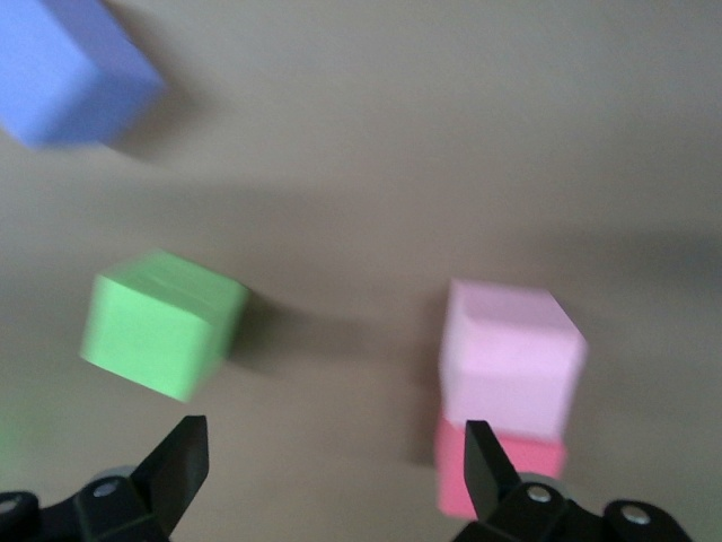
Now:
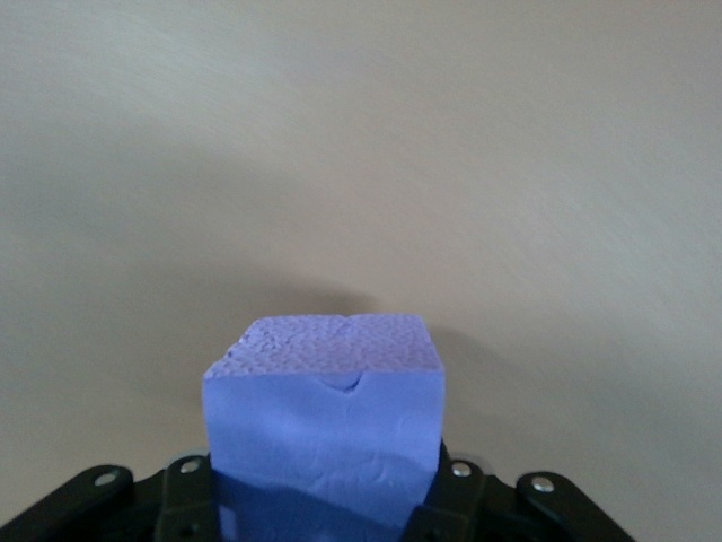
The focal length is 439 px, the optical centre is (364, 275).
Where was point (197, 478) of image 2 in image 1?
on the gripper
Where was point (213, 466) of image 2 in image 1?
on the gripper
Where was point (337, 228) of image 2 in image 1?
out of view
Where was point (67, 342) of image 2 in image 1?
out of view
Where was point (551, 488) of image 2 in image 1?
on the gripper
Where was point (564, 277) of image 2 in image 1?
out of view
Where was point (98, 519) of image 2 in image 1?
on the gripper
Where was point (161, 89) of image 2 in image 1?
out of view
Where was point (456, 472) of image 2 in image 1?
on the gripper
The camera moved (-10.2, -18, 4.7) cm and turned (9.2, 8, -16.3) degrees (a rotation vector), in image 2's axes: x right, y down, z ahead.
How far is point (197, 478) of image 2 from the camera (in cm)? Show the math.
In image 1: it moves with the camera, so can't triangulate
Depth ≈ 10.8 cm
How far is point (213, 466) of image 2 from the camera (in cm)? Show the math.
In image 1: it moves with the camera, so can't triangulate
Depth ≈ 11.2 cm
